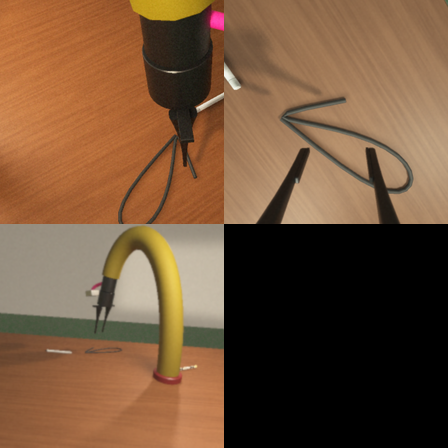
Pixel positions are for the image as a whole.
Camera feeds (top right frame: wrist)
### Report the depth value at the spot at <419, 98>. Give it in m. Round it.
0.22 m

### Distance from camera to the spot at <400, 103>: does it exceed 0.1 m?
yep

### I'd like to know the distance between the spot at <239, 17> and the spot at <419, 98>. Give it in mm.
212 mm

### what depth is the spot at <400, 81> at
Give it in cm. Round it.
22 cm

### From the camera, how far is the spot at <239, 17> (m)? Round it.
0.22 m

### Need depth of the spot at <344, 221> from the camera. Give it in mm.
250 mm

